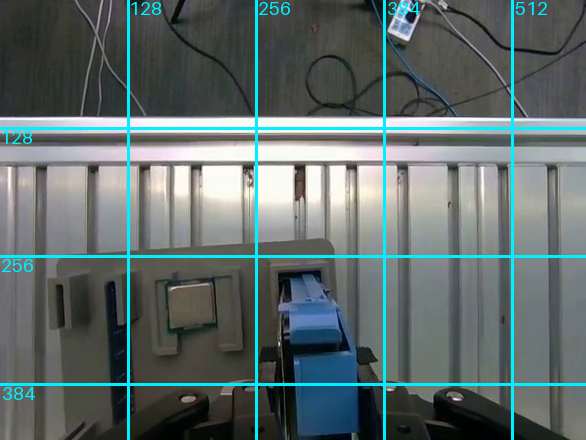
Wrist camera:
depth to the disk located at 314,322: 0.127 m.
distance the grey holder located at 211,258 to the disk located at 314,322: 0.158 m.
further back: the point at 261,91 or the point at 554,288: The point at 261,91.
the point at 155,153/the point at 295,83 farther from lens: The point at 295,83.
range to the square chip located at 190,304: 0.260 m.
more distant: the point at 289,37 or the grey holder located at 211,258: The point at 289,37.
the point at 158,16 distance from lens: 1.124 m.
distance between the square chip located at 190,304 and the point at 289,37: 1.082 m.
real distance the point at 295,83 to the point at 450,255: 0.970 m.
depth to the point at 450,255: 0.284 m.
